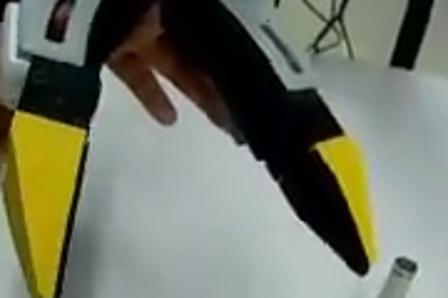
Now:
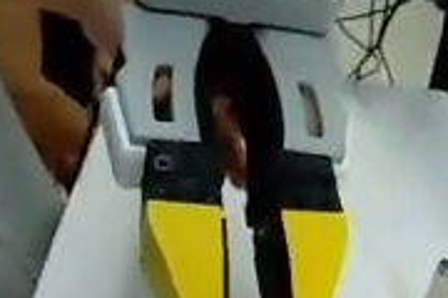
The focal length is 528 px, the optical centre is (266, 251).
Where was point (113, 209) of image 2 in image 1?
hidden
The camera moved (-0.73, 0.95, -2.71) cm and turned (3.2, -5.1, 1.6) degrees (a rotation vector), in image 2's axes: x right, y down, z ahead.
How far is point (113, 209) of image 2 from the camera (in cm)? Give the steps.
Same point in image 1: hidden, so can't triangulate
Depth by eye ≈ 35.5 cm
